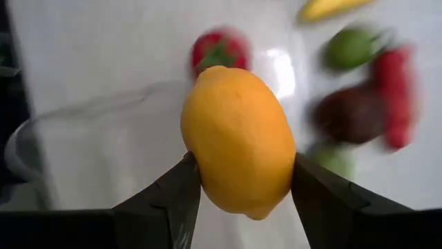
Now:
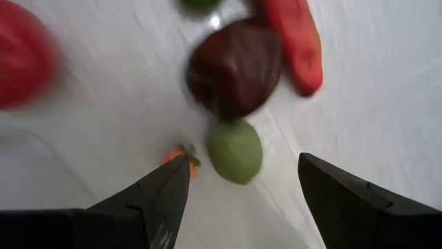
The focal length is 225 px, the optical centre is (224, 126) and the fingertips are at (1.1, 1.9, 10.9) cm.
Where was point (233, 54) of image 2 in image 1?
[354, 114]
